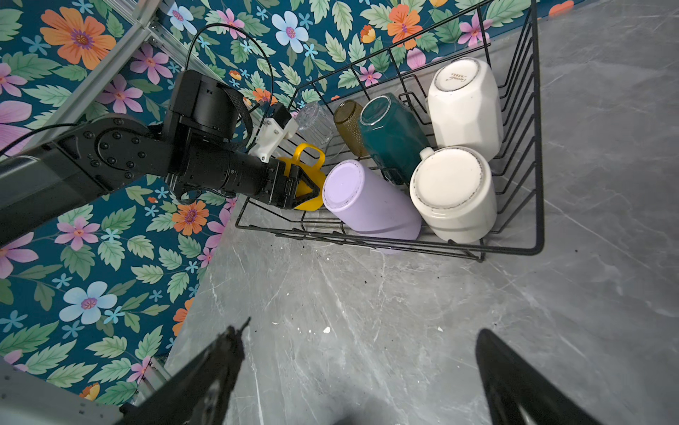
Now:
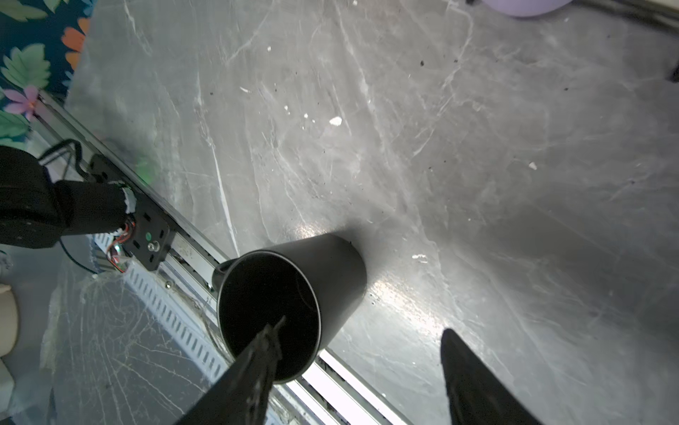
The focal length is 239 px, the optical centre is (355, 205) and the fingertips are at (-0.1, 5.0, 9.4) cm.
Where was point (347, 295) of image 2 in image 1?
out of view
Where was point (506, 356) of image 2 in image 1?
out of view
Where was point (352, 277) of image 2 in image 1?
out of view
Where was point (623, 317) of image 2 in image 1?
out of view
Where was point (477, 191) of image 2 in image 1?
[416, 357]
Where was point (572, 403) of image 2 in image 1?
out of view
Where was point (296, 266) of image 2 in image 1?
out of view
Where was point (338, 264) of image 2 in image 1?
out of view
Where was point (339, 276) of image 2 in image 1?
out of view
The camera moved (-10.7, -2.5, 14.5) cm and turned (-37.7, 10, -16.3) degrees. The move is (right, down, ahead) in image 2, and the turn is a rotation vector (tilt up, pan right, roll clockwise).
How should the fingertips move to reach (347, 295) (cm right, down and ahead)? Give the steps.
Same point in image 1: out of view, so can't triangulate
Depth by eye ≈ 18.0 cm
Right of the camera ≈ -0.6 cm
Down from the camera ≈ 6.4 cm
Offset = (right, down, depth) - fingertips = (-0.6, 6.4, 18.0) - (-0.1, 5.0, 9.4) = (-0.5, 1.4, 8.6) cm
Is that point where the fingertips would close? no
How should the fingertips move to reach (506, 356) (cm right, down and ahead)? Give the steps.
Same point in image 1: out of view, so can't triangulate
Depth by eye ≈ 19.3 cm
Right of the camera ≈ 12.2 cm
Down from the camera ≈ 11.5 cm
Offset = (right, down, depth) - fingertips = (12.2, 11.5, 19.3) - (-0.1, 5.0, 9.4) = (12.3, 6.5, 9.9) cm
Is that point where the fingertips would close? no
